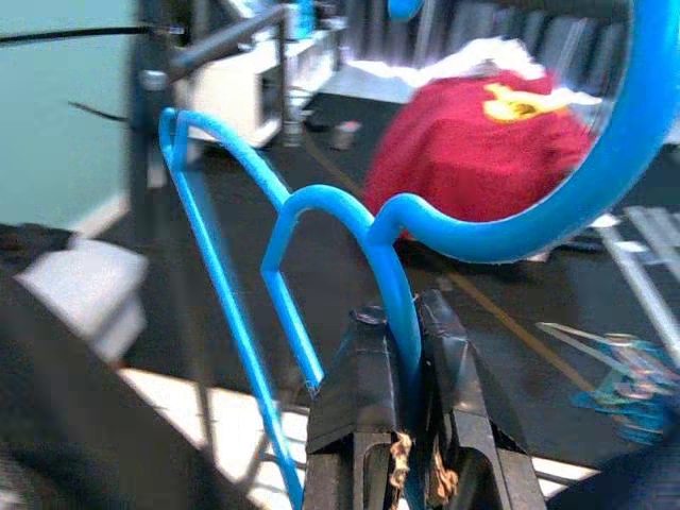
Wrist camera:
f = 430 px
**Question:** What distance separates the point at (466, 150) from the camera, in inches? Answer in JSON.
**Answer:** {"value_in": 46.5}

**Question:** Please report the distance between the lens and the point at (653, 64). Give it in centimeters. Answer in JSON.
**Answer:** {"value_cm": 6.7}

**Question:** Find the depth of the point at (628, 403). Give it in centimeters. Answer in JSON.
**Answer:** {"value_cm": 99.6}

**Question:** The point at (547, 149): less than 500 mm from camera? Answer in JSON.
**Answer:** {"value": false}

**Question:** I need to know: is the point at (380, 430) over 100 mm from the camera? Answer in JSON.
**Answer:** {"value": false}

